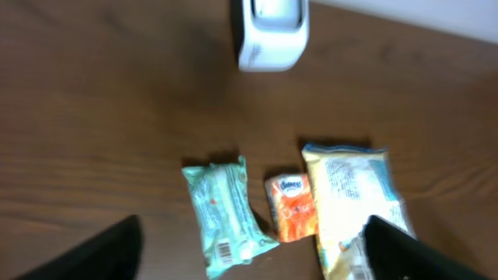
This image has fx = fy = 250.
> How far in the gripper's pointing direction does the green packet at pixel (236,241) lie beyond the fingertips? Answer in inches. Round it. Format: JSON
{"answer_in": 5}
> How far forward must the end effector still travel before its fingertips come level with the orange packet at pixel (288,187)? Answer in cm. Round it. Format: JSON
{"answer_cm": 18}
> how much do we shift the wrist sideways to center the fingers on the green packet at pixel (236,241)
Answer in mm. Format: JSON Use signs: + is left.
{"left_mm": 15}
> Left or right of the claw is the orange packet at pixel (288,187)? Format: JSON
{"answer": "right"}
